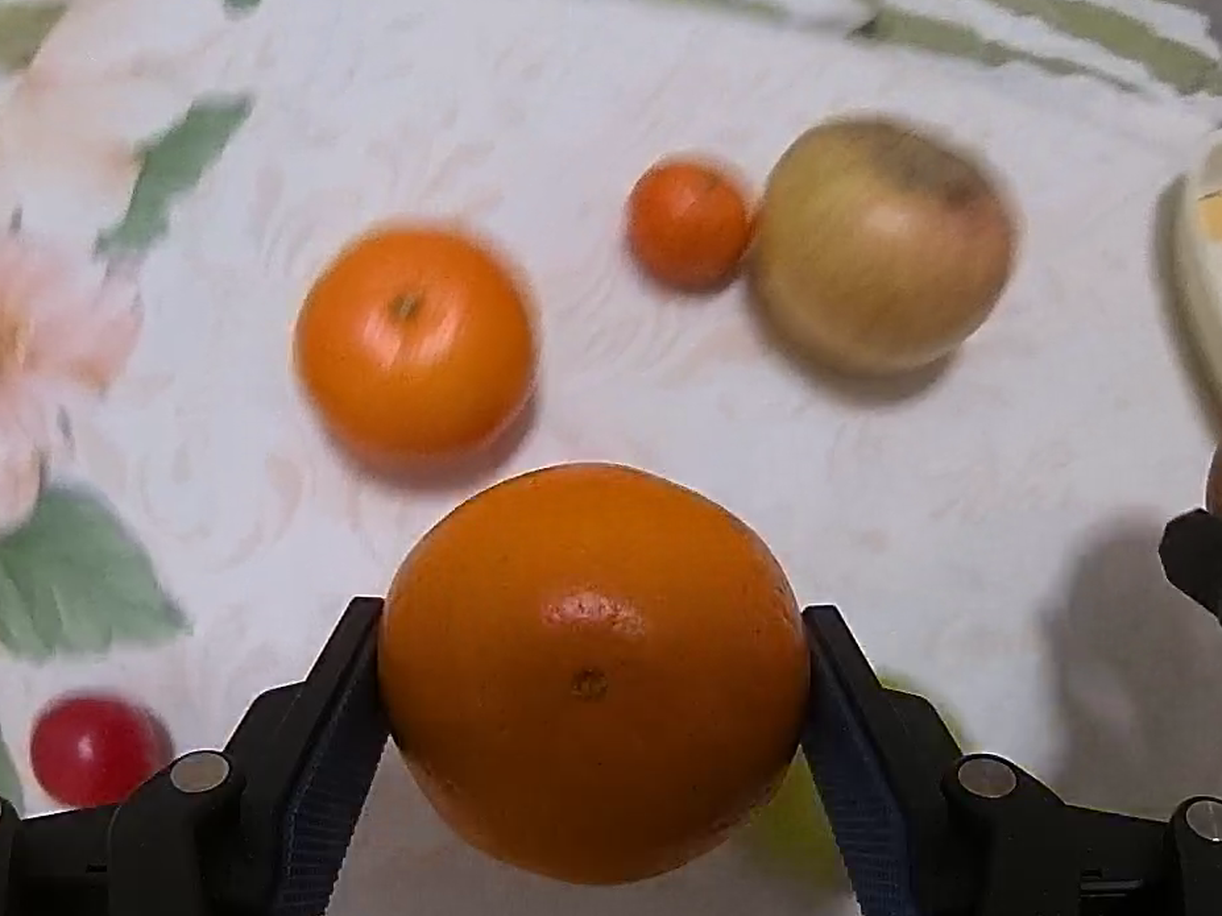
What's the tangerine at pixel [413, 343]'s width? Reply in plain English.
Width-wise, the tangerine at pixel [413, 343] comes in at 2.1 inches.

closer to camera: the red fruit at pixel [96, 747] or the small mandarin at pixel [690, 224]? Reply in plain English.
Between the red fruit at pixel [96, 747] and the small mandarin at pixel [690, 224], the one closer to the camera is the red fruit.

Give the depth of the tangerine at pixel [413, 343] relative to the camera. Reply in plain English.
From where the picture was taken, the tangerine at pixel [413, 343] is about 6.7 inches away.

